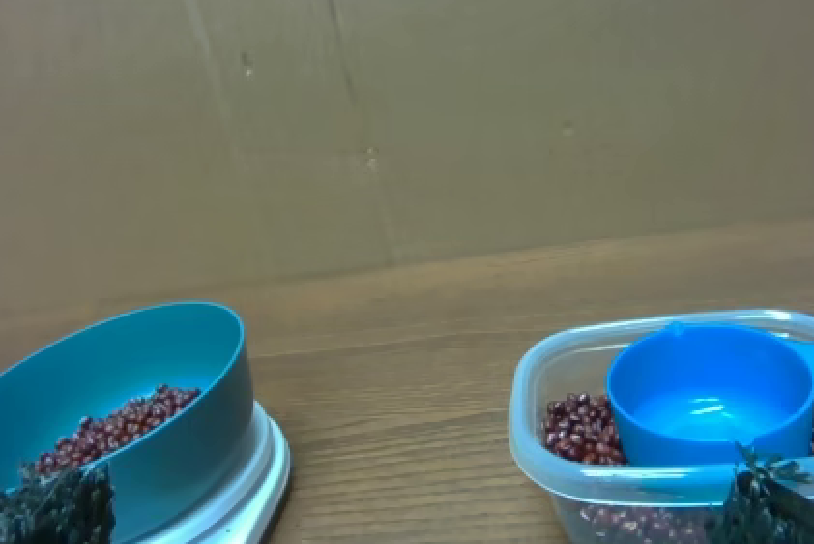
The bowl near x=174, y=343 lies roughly 36 centimetres from the fingertips.
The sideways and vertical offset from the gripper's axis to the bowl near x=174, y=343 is 17 centimetres left and 15 centimetres down.
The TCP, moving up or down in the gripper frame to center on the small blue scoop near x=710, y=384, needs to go 11 centimetres down.
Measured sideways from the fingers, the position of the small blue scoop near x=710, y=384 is 15 centimetres right.
